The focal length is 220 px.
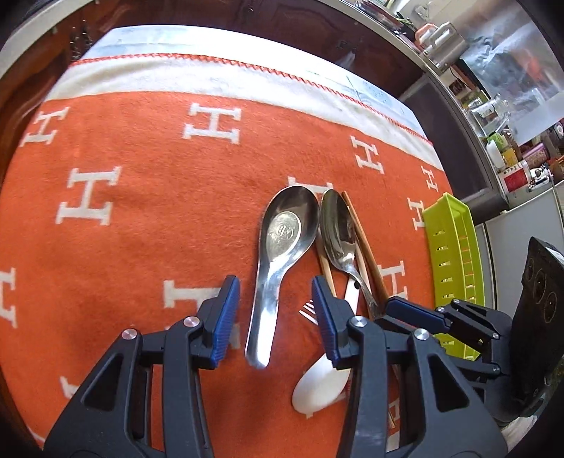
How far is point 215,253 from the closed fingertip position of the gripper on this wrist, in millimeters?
41

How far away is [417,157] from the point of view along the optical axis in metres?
0.305

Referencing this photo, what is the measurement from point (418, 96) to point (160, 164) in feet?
3.423

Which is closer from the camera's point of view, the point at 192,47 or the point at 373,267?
the point at 373,267

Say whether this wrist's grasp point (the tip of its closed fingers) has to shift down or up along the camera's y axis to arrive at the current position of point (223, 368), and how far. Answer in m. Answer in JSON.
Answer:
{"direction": "down", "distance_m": 0.056}

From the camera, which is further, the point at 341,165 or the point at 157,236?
the point at 341,165

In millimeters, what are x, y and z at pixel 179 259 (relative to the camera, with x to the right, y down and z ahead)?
(-58, 23, 121)

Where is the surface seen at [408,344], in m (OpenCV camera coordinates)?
(0.052, 0.048, 0.063)

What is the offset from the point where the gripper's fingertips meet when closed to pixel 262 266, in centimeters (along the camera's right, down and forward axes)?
(-0.9, -0.6, 0.5)

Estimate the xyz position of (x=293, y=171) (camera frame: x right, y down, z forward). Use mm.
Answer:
(15, -41, 177)

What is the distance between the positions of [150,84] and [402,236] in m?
0.306

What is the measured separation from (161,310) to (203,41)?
1.037 ft

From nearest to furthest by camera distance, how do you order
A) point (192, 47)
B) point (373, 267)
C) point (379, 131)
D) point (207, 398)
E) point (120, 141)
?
point (207, 398) < point (120, 141) < point (373, 267) < point (192, 47) < point (379, 131)

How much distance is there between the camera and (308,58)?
0.928 feet

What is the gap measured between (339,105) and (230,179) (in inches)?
7.74

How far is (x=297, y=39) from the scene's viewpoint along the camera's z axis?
57.0 cm

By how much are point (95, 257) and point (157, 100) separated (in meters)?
0.138

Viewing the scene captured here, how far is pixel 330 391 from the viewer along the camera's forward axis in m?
0.111

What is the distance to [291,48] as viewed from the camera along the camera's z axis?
280 millimetres

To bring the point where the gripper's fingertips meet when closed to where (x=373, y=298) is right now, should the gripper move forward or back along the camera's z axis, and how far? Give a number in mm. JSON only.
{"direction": "forward", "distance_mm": 32}

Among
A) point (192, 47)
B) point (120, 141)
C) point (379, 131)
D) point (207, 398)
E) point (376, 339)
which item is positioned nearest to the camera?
point (376, 339)

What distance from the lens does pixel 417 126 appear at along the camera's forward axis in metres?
0.386

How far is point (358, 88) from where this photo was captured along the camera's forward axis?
30.8cm

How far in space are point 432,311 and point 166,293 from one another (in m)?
0.190

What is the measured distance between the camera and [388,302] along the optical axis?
0.492 feet

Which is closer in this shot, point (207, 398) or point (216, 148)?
point (207, 398)

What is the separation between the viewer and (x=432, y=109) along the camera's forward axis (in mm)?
638
